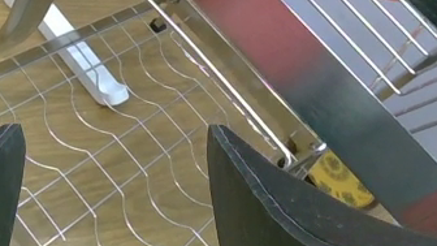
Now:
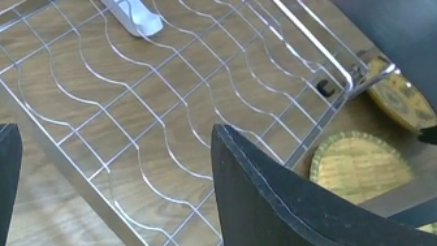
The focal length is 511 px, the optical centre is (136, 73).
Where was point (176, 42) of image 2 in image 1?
[140, 113]
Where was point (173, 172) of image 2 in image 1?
[129, 244]
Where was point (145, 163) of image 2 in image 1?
[101, 233]
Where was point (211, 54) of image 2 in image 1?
[174, 126]
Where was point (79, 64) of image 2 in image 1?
[44, 129]
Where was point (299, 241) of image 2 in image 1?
on the gripper
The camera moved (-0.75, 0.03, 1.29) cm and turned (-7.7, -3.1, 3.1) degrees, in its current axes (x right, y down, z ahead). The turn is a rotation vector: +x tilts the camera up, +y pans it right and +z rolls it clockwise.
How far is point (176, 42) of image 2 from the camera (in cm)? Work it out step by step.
Same point in image 1: (140, 113)
Lens distortion: small
With the camera's turn undone = (140, 113) rotated by (7.7, 3.1, -3.1) degrees = (168, 43)
Parallax in x = 168 - 176 = -8 px, too small to triangulate
Estimated depth: about 60.8 cm
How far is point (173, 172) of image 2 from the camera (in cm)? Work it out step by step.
Same point in image 1: (129, 244)
Lens distortion: small
With the camera's turn undone = (129, 244) rotated by (7.7, 3.1, -3.1) degrees = (164, 170)
Parallax in x = 164 - 173 = -9 px, too small to triangulate
Estimated depth: about 51.8 cm
